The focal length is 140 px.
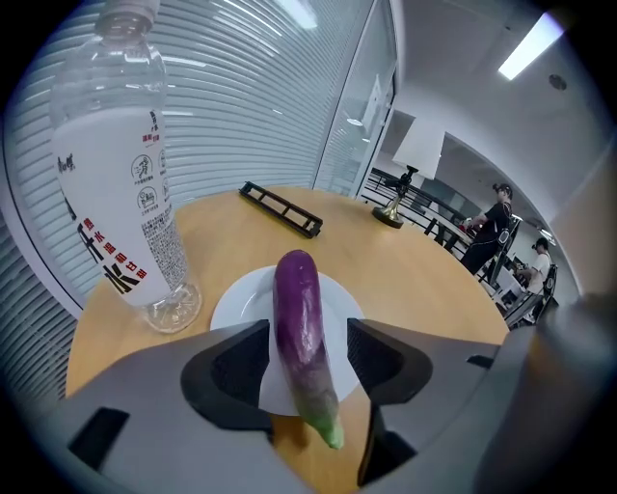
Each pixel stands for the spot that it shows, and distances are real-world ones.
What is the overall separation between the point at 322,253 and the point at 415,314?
0.593 ft

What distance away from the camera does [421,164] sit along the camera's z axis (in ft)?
1.157

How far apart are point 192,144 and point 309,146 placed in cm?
55.3

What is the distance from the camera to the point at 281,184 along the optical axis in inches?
24.56

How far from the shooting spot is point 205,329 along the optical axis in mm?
110

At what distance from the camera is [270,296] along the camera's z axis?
6.01 inches

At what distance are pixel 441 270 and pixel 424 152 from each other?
36.3 cm

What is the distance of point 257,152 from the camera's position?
0.423 metres

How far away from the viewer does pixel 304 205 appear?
1.349ft

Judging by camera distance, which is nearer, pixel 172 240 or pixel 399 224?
pixel 172 240

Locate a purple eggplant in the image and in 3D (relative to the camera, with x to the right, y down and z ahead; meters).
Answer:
[301,328], at (-0.005, 0.054, 0.090)

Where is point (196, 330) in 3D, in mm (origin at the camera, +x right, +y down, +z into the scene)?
(-104, 77, 106)

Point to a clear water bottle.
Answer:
(116,192)

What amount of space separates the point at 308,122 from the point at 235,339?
0.761 m

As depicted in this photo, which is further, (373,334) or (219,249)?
(219,249)

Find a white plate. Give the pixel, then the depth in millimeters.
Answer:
[237, 303], 134 millimeters

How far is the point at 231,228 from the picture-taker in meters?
0.243

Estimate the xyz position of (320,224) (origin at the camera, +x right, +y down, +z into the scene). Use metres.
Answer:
(0.024, -0.045, 0.275)

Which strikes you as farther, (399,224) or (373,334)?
(399,224)

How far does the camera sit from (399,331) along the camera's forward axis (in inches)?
2.47
